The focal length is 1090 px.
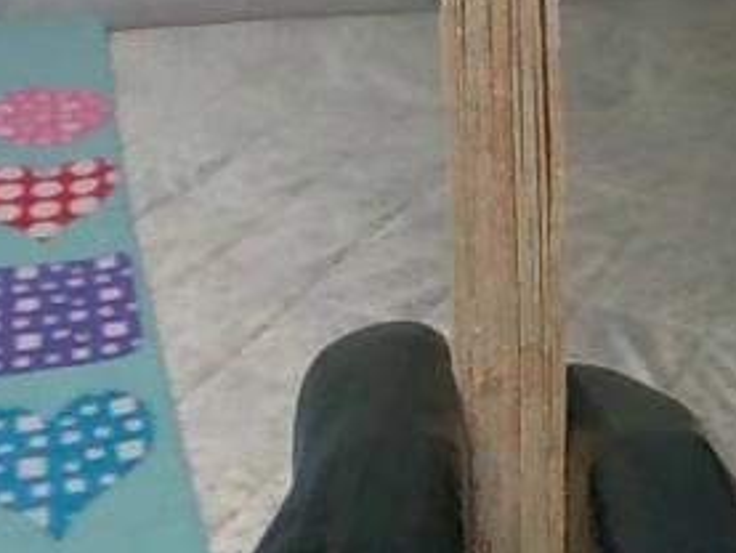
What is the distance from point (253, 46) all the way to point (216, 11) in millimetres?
107

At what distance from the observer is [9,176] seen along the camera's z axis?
3.072ft

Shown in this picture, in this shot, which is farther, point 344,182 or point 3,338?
point 344,182

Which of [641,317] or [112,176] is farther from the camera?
[112,176]

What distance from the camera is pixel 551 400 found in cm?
7.9

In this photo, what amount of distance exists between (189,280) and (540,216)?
752 mm

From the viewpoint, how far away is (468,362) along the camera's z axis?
83 millimetres

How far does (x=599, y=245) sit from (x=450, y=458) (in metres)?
0.82

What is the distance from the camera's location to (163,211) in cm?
90.6

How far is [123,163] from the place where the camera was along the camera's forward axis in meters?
0.97

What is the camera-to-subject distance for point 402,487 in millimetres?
69

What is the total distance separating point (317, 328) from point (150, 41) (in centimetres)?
55.9

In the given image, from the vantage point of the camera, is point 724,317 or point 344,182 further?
point 344,182

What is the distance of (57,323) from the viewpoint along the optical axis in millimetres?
767

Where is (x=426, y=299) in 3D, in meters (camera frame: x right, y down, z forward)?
(0.045, 0.018, 0.806)

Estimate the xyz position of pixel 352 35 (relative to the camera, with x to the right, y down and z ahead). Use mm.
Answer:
(-15, -271, 1246)

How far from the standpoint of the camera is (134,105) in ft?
3.51

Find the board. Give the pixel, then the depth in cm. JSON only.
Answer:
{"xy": [503, 86], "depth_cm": 8.5}
